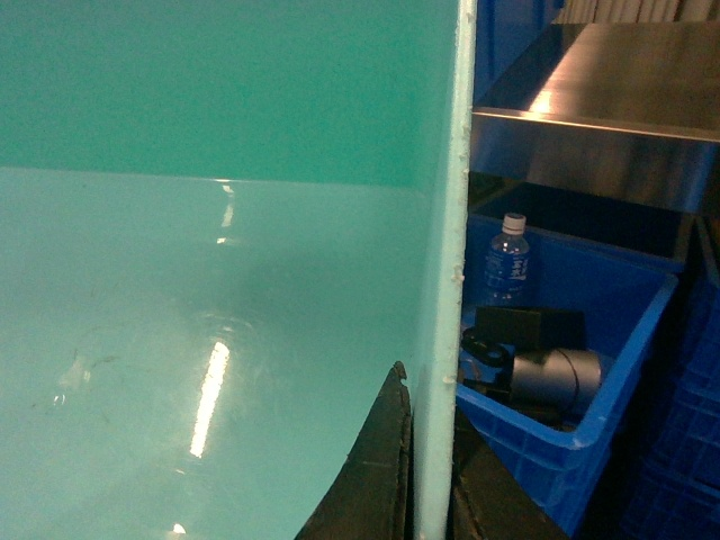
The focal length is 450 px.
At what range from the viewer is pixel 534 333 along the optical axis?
0.582 m

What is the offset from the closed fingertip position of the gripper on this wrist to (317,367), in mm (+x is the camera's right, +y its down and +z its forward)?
(-29, 12, 76)

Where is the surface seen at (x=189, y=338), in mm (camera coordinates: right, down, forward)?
(-75, 24, 188)

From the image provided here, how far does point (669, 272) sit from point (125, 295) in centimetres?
70.9

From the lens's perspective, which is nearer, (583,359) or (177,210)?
(177,210)

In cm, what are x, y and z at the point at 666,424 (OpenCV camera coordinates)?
(39.7, 19.3, 59.4)

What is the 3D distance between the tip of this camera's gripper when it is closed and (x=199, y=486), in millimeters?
107

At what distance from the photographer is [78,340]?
191 mm

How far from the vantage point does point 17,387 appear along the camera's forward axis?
0.605ft

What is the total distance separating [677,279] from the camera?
0.608m

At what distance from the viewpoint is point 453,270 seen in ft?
0.257

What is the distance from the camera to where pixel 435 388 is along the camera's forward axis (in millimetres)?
75

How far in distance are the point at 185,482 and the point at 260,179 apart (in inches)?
5.18

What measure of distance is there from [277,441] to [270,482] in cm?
1.4

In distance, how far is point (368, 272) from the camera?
0.618 ft

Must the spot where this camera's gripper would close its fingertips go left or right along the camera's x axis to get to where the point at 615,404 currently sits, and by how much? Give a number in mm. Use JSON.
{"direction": "right", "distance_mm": 210}

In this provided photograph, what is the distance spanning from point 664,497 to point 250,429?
0.687 meters

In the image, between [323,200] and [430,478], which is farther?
[323,200]

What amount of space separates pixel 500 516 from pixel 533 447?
0.329 m

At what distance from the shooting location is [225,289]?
0.642 feet

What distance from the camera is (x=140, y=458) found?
0.555 feet

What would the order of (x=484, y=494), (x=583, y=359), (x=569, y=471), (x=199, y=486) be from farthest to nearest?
(x=583, y=359), (x=569, y=471), (x=199, y=486), (x=484, y=494)

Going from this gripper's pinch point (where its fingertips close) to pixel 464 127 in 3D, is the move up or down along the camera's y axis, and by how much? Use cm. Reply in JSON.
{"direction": "up", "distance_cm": 4.9}

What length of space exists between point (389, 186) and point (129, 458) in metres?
0.149

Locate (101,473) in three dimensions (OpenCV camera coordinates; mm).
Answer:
(-101, 73, 169)

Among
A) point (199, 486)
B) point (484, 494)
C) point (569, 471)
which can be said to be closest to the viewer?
point (484, 494)
